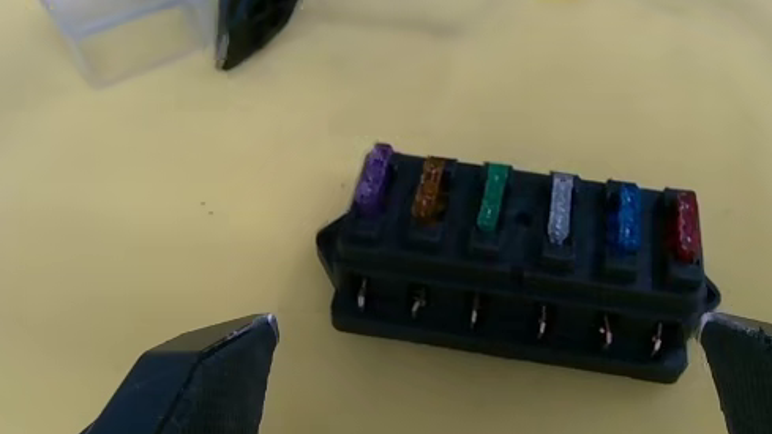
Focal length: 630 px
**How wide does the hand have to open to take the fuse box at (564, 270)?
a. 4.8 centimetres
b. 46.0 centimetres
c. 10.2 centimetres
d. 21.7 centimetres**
a. 4.8 centimetres

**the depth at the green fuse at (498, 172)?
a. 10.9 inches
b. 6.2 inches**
b. 6.2 inches

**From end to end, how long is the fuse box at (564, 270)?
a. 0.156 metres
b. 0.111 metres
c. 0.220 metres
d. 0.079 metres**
b. 0.111 metres

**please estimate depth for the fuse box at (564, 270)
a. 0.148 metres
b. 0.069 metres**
a. 0.148 metres

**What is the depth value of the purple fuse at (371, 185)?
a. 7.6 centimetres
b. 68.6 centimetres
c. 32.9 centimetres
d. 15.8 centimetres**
d. 15.8 centimetres

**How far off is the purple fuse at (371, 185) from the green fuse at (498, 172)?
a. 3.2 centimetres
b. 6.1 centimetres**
a. 3.2 centimetres

